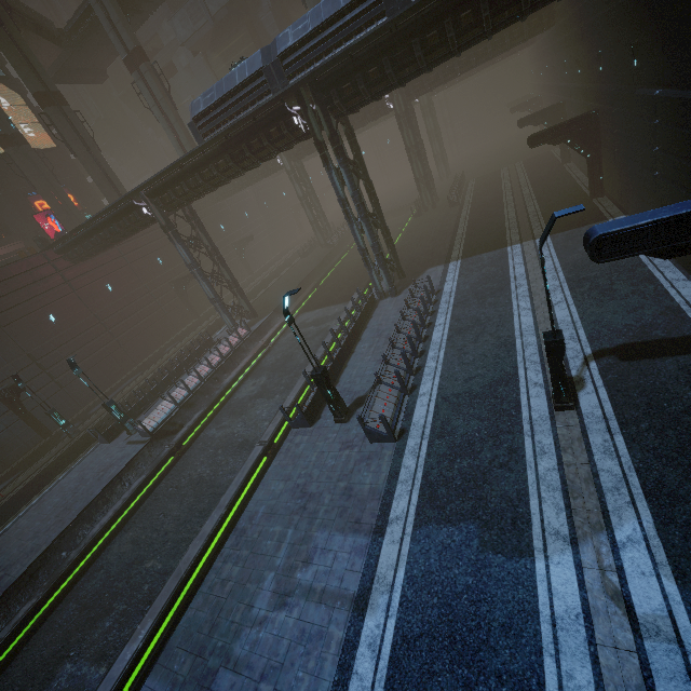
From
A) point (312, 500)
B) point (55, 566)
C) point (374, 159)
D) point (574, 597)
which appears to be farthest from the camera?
point (374, 159)

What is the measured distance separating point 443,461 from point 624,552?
438 cm

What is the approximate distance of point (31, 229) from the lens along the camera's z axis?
36844 millimetres

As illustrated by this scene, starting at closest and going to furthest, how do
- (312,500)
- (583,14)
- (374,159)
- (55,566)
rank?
(312,500), (55,566), (583,14), (374,159)

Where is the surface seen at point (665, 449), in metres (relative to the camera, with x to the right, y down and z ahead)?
(7.49, 2.44, 8.09)

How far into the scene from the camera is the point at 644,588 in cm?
630

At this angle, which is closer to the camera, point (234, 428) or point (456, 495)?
point (456, 495)

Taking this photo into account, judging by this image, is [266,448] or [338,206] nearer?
[266,448]

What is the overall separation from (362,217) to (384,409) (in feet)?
39.2

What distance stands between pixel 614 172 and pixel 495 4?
11.9 meters

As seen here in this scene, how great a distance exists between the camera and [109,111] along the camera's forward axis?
58625mm

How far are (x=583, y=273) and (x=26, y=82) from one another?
4136cm

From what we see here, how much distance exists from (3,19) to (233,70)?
24993mm

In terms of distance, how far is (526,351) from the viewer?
1280 centimetres

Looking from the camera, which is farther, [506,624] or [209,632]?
[209,632]

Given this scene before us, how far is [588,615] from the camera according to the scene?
6320 mm

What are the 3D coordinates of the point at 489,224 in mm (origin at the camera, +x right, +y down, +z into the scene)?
(10853, -9146, 26016)

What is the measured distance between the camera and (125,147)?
62.5 meters

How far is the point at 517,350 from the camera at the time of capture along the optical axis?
42.8ft

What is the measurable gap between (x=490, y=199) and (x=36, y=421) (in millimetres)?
41552

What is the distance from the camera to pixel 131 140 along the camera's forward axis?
203ft

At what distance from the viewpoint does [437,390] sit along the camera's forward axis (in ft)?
42.7

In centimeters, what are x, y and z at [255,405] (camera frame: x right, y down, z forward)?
(-522, 347, 2002)
